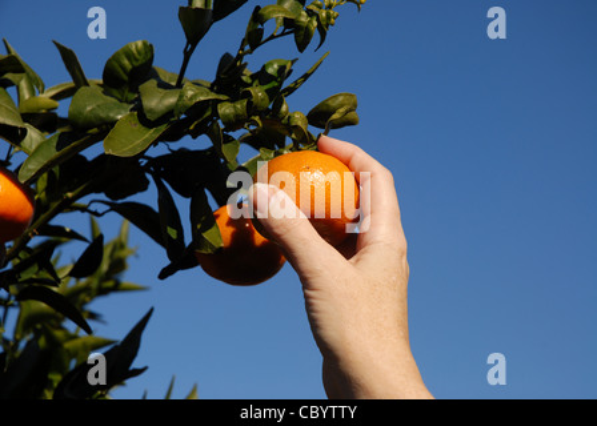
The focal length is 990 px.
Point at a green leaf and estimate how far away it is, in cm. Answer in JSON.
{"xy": [113, 366], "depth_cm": 73.3}
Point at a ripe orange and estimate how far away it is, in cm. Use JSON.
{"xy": [316, 189], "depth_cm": 56.0}
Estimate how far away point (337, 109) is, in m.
0.603
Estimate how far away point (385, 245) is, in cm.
54.4
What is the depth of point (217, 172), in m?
0.616
